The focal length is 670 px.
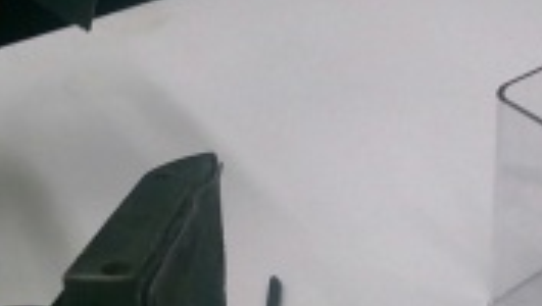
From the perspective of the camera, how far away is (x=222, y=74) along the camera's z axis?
44.5cm

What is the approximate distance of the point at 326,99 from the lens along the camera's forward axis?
1.318ft

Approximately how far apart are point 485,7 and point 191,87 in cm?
21.6

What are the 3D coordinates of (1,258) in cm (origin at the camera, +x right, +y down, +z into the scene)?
(-12.6, 5.0, 33.1)

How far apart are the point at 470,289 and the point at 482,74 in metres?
0.174

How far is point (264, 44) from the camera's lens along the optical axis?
471mm

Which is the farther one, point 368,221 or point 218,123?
point 218,123

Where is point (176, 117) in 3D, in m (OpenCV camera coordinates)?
(-0.055, -0.021, 0.410)

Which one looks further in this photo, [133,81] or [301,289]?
[133,81]

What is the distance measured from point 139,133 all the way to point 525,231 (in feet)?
0.826

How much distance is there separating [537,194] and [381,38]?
27.1 centimetres

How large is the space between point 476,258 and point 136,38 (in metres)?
0.318

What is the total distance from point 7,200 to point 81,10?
12.4 centimetres

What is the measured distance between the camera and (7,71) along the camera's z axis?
487 millimetres

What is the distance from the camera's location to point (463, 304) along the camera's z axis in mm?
262

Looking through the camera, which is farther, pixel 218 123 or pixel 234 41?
pixel 234 41

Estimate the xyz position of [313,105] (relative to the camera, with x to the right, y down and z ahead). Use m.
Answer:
(0.027, -0.028, 0.398)

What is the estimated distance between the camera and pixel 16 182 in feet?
1.250

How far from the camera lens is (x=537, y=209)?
0.201 m

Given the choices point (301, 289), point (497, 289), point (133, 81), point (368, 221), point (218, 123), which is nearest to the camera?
point (497, 289)

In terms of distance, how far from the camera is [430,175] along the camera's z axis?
329 mm

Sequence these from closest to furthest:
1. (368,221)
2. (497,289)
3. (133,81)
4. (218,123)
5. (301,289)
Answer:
1. (497,289)
2. (301,289)
3. (368,221)
4. (218,123)
5. (133,81)

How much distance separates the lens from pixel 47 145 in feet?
1.329
